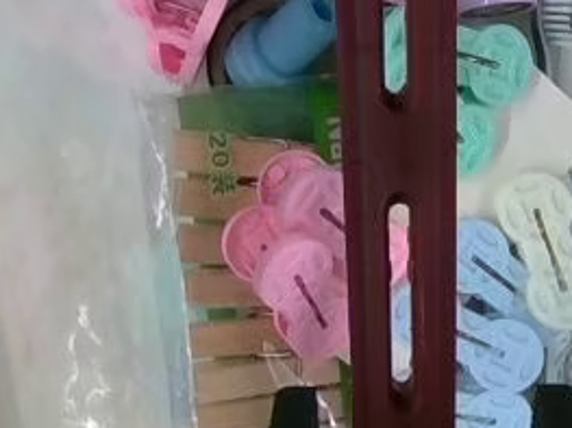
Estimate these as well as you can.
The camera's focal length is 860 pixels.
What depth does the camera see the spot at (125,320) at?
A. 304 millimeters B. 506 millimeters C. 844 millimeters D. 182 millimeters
A. 304 millimeters
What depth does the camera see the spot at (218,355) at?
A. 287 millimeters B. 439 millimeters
A. 287 millimeters
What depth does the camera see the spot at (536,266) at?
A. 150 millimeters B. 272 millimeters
B. 272 millimeters
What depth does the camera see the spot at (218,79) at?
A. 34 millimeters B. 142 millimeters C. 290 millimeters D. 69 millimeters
C. 290 millimeters
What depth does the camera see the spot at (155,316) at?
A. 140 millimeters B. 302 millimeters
B. 302 millimeters
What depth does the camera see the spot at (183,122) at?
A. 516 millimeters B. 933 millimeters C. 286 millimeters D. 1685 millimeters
C. 286 millimeters
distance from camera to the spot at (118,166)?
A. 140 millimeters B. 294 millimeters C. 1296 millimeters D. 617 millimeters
B. 294 millimeters
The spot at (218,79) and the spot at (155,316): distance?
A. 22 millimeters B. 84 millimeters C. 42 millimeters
B. 84 millimeters
